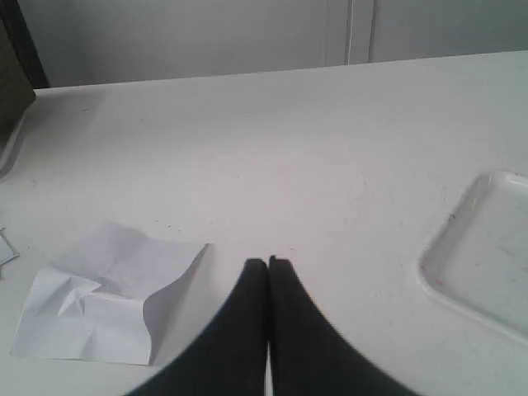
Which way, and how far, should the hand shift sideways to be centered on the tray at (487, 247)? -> 18.6 centimetres right
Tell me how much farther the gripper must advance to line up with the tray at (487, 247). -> ~20.2 centimetres
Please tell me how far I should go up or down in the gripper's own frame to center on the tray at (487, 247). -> 10.3 centimetres down
